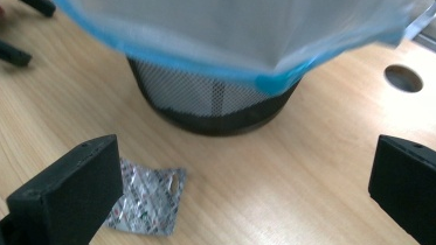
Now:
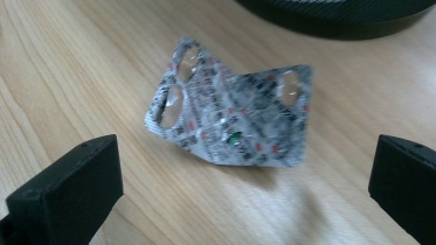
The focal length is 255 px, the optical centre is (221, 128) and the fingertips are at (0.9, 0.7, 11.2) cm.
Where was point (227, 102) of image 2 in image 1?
[142, 190]
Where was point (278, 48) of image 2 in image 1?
[180, 146]
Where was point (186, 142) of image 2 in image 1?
[113, 223]
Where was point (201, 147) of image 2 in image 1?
[124, 223]
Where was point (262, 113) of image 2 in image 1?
[159, 200]
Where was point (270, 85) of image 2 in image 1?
[165, 180]
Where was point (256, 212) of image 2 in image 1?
out of view
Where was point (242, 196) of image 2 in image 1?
out of view
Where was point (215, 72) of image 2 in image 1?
[134, 173]
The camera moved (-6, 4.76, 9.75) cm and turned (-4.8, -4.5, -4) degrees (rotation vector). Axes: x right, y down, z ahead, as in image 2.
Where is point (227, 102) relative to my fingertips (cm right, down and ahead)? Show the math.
In image 1: (142, 190)
Lens distortion: small
Without the rotation = (142, 190) rotated by (4.8, 4.5, 4) degrees = (161, 162)
Parallax in x = 161 − 227 = -66 px
Pixels from centre = 161 − 221 = -60 px
Depth = (focal length × move right − pixels from centre × move ahead) / parallax = (255 × (-6) − (-60) × 9.75) / (-66) = (-1530 − (-585)) / (-66) = -945 / (-66) = 14.3 cm
Right of the camera = (x − centre x) × depth / focal length = (227 − 221) × 14.3 / 255 = 0.3 cm
Down from the camera = (y − centre y) × depth / focal length = (102 − 128) × 14.3 / 255 = -1.5 cm
Offset = (right, down, depth) − fingertips = (0.3, -1.5, 14.3) − (0.9, 0.7, 11.2) = (-0.6, -2.2, 3.1) cm
Would closing now pinch that exact spot? no
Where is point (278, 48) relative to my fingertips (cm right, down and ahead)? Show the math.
In image 1: (180, 146)
Lens distortion: small
Without the rotation = (180, 146) rotated by (4.8, 4.5, 4) degrees = (200, 122)
Parallax in x = 200 − 278 = -78 px
Pixels from centre = 200 − 221 = -21 px
Depth = (focal length × move right − pixels from centre × move ahead) / parallax = (255 × (-6) − (-21) × 9.75) / (-78) = (-1530 − (-204.75)) / (-78) = -1325.25 / (-78) = 17.0 cm
Right of the camera = (x − centre x) × depth / focal length = (278 − 221) × 17.0 / 255 = 3.8 cm
Down from the camera = (y − centre y) × depth / focal length = (48 − 128) × 17.0 / 255 = -5.3 cm
Offset = (right, down, depth) − fingertips = (3.8, -5.3, 17.0) − (0.9, 0.7, 11.2) = (2.9, -6.0, 5.8) cm
Would closing now pinch that exact spot? no
